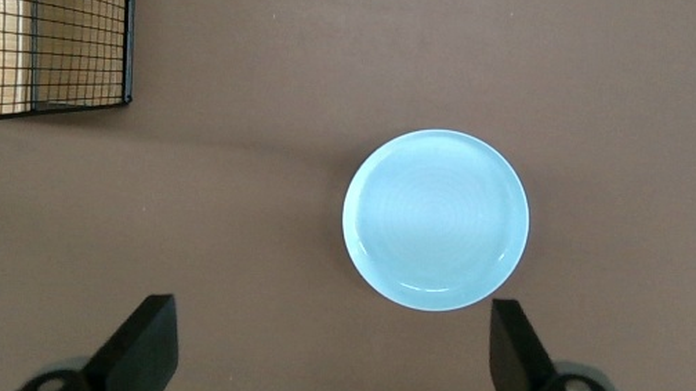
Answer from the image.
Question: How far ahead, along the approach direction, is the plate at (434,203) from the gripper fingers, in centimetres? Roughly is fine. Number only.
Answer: 38

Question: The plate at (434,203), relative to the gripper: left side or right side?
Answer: right

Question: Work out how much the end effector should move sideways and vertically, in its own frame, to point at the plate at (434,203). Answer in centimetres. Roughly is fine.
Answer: 7 right, then 7 down

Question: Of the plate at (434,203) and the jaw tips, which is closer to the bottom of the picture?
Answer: the jaw tips

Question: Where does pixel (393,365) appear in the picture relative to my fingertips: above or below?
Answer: below

